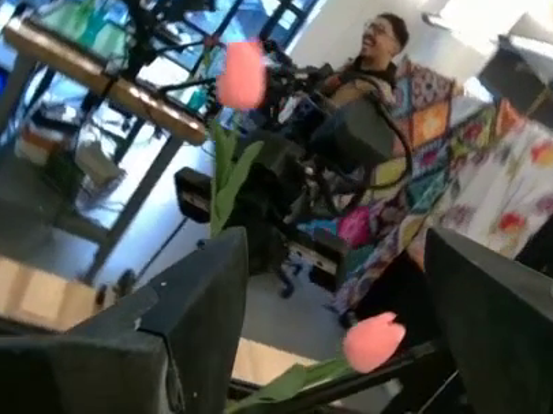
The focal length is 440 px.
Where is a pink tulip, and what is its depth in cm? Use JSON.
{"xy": [376, 336], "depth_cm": 32.4}
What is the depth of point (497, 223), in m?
2.412
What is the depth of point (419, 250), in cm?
270.6
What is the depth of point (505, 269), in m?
0.080
